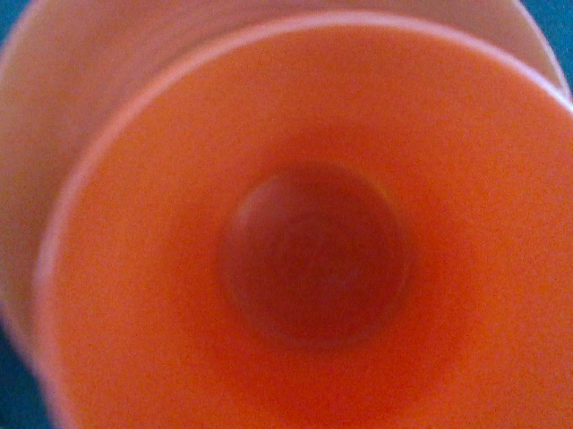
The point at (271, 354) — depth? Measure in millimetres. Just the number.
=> 146
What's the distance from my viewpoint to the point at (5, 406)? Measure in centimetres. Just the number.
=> 15.9
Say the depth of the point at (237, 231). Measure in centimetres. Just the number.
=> 15.4
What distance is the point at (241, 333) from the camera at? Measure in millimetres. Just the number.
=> 146
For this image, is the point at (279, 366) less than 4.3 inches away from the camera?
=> no
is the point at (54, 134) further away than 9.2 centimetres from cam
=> yes
